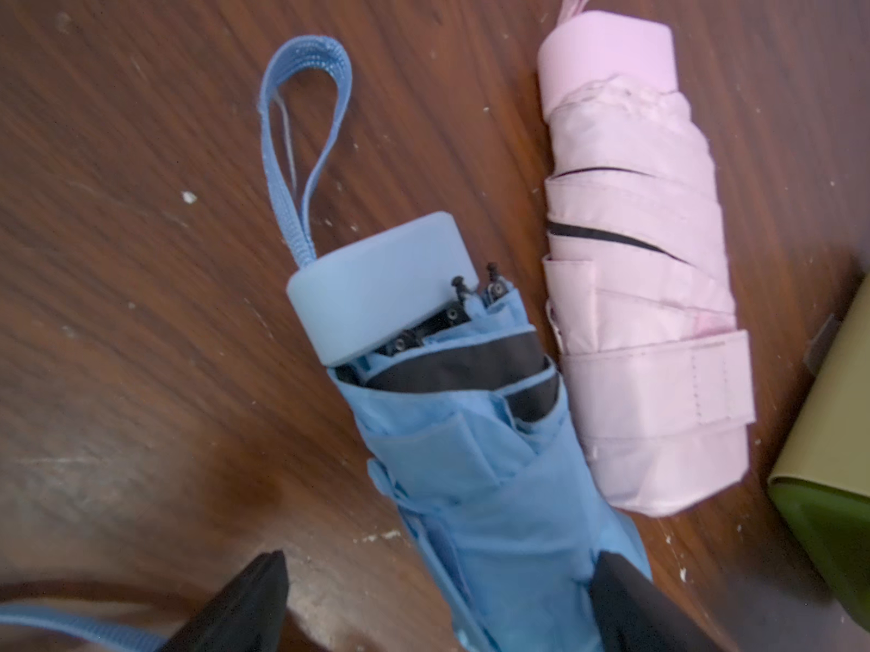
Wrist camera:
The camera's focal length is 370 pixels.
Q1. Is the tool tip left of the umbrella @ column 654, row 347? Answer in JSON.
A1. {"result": true}

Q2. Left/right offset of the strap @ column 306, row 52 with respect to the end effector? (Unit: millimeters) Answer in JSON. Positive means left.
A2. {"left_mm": 36}

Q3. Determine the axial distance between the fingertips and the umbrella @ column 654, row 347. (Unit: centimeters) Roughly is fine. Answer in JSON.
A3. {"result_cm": 5}

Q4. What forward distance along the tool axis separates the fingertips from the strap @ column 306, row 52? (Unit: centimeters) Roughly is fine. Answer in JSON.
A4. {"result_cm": 7}

